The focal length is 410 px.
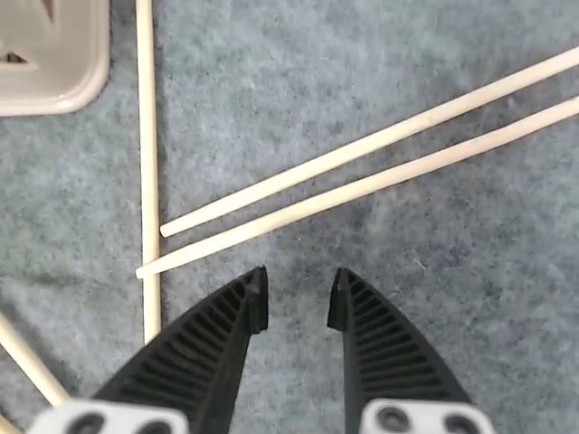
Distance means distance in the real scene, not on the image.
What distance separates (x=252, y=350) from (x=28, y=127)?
118 mm

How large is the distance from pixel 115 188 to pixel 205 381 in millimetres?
93

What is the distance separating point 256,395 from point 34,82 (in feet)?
0.425

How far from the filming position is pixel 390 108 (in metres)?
0.149

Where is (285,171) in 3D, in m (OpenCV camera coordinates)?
(-0.005, -0.017, 0.149)

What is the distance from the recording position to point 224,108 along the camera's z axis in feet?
0.498

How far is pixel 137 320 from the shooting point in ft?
0.482

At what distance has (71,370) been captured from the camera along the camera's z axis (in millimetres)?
146

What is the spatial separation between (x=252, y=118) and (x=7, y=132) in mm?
93

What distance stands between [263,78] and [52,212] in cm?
9.3

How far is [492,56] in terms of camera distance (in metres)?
0.148

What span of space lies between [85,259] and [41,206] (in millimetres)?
26

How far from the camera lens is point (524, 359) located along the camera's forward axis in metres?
0.140

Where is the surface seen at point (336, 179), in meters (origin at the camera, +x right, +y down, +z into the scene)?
(0.014, -0.014, 0.148)

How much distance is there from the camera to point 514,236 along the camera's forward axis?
0.143m

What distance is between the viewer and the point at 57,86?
0.459 ft

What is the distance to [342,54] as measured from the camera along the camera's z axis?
0.495 feet

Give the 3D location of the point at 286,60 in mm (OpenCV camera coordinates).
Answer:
(-5, -59, 152)
